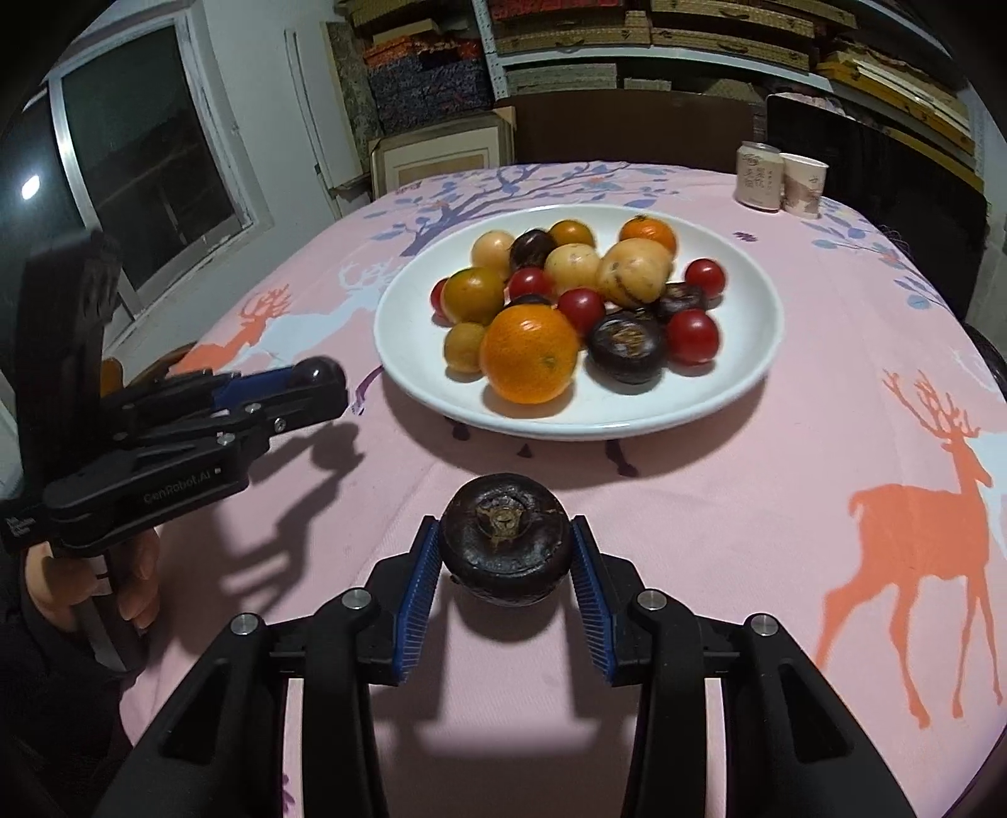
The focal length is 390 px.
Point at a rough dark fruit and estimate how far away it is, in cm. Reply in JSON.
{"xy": [507, 545], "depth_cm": 10.7}
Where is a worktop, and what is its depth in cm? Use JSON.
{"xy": [819, 504], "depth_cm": 13.4}
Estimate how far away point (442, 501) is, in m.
0.17
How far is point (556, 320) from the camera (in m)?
0.17
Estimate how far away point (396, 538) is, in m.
0.17
